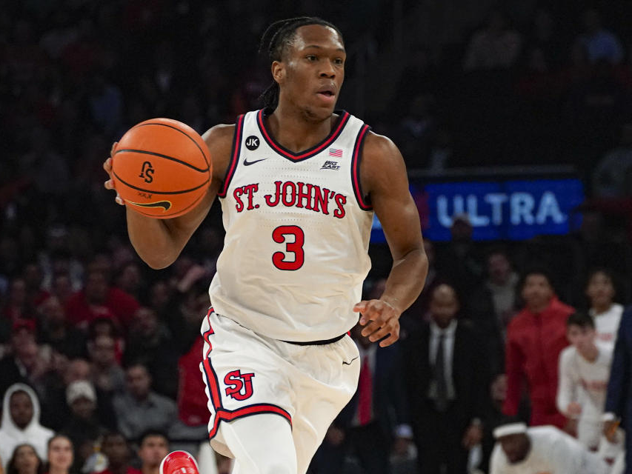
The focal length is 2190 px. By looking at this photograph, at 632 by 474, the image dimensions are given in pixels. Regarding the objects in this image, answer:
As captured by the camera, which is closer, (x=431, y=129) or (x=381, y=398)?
(x=381, y=398)

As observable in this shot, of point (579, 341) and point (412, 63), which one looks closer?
point (579, 341)

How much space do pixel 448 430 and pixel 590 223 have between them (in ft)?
12.3

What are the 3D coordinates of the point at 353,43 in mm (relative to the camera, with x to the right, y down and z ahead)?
(482, -2518, 28413)

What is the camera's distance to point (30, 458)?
15.1m

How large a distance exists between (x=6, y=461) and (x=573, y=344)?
13.5 feet

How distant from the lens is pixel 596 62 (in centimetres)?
2357

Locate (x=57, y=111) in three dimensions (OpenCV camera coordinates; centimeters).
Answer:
(-317, -154, 2678)

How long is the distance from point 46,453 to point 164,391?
246cm

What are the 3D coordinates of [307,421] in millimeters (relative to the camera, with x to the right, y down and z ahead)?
(-30, 691, 8172)

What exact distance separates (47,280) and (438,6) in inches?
318

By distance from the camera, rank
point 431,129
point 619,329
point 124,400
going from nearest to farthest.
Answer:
1. point 619,329
2. point 124,400
3. point 431,129

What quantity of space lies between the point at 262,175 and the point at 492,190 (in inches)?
497

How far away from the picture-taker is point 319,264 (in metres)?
8.20

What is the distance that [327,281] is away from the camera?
8231 mm

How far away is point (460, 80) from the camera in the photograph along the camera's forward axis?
83.4 ft

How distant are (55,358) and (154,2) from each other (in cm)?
1241

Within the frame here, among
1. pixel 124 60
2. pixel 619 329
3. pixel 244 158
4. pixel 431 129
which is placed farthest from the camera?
pixel 124 60

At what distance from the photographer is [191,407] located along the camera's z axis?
16.6 meters

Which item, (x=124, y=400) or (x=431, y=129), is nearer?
(x=124, y=400)

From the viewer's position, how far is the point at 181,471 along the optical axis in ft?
29.0

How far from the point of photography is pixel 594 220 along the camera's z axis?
1940 centimetres

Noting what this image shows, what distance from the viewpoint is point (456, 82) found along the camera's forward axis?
25.4m
